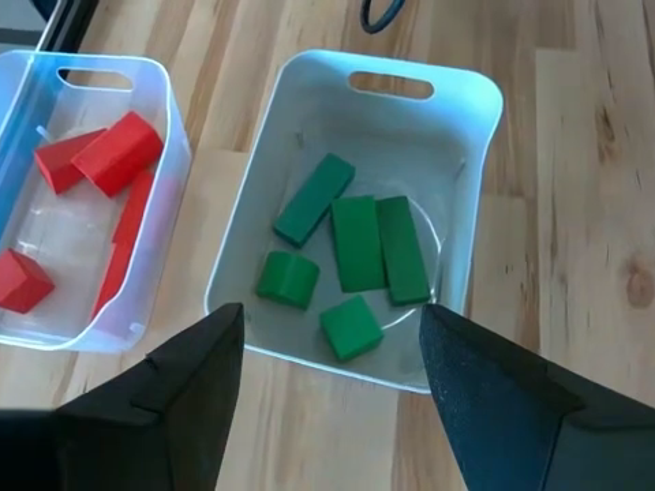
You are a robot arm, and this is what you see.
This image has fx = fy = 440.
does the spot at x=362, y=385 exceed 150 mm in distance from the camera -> Yes
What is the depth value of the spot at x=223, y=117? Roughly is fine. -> 370 mm
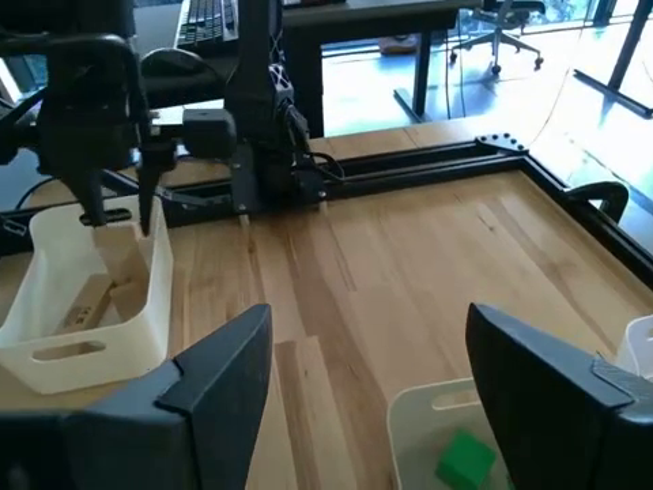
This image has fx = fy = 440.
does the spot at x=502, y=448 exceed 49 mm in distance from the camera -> Yes
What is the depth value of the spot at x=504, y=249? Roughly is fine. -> 530 mm
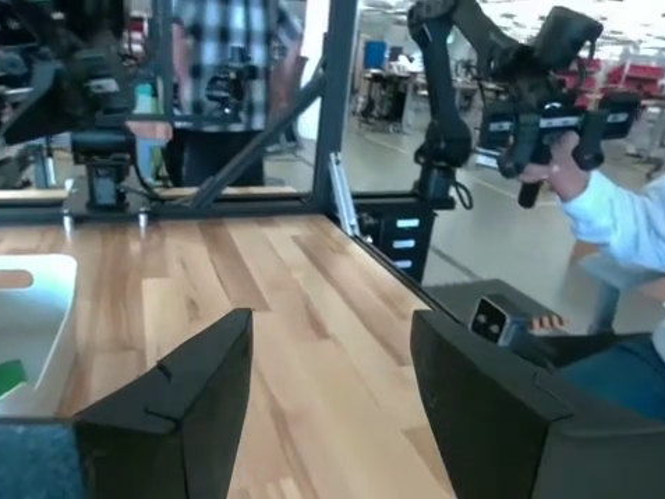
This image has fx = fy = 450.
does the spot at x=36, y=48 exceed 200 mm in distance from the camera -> Yes
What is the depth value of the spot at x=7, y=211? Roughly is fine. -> 637 mm
